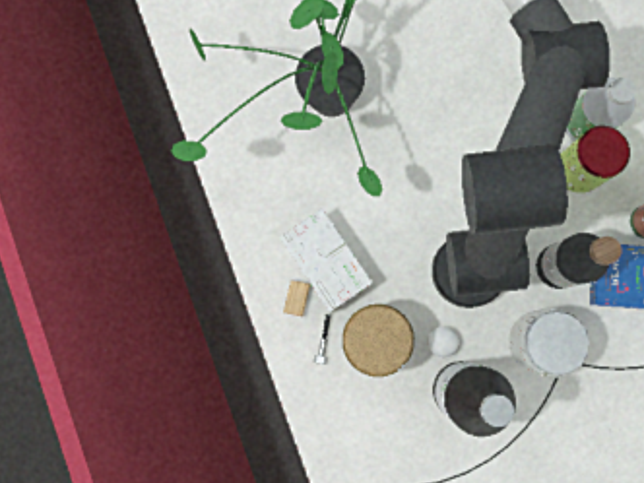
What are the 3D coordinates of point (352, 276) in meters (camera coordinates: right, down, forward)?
(0.038, 0.043, 1.074)

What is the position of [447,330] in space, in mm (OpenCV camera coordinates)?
(162, 115, 1100)

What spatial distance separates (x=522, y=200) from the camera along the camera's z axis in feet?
2.414

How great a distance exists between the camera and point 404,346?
3.277ft

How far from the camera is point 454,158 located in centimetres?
115.6

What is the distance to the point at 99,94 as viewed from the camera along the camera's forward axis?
177.8cm

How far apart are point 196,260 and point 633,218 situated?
1.086 metres

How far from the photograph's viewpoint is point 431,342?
1.100m

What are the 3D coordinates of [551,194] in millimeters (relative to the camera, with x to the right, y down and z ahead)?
(200, -41, 734)

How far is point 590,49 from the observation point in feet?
2.979

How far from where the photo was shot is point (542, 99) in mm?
830

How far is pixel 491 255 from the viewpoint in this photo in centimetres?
86.2

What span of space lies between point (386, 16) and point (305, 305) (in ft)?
1.365

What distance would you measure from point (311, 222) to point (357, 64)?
0.692 ft

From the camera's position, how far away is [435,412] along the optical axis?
3.682 ft
